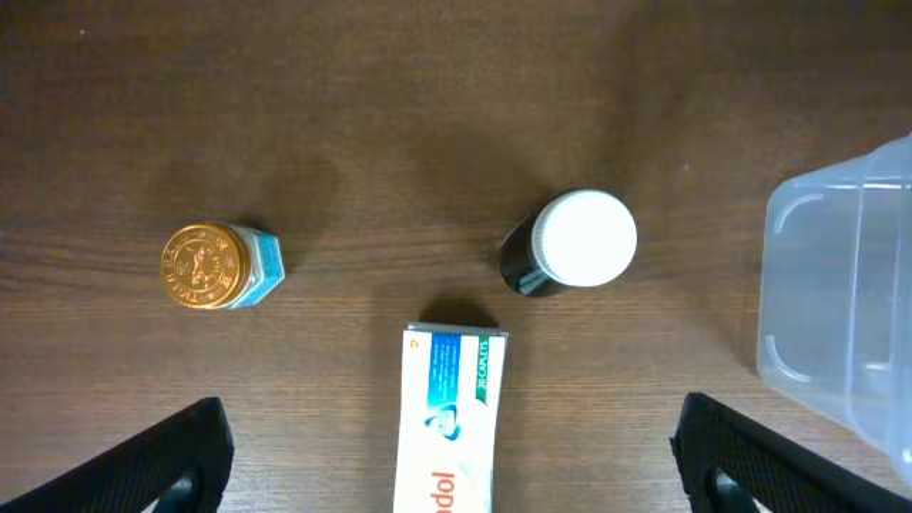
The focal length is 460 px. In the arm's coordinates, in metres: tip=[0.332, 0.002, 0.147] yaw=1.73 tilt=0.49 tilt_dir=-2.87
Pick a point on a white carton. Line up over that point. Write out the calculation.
White carton: at (451, 354)
Going straight down, the gripper lands at: (470, 336)
Offset right in the image ≈ -0.009 m
Offset up in the image ≈ -0.009 m
Image right, in the arm's axes = (cos(yaw), sin(yaw)) = (cos(1.73), sin(1.73)) = (-0.159, 0.987)
Image up, in the arm's axes = (-sin(yaw), cos(yaw)) = (-0.987, -0.159)
Move = offset right * image right + offset up * image up = -0.009 * (-0.159, 0.987) + (-0.009) * (-0.987, -0.159) = (0.010, -0.007) m
Target = tip + move = (0.332, 0.002) + (0.010, -0.007) = (0.342, -0.005) m
Distance to move = sqrt(0.010^2 + (-0.007)^2) = 0.012 m
Lined up to begin with (within 0.02 m)? 0.012 < 0.02, so yes
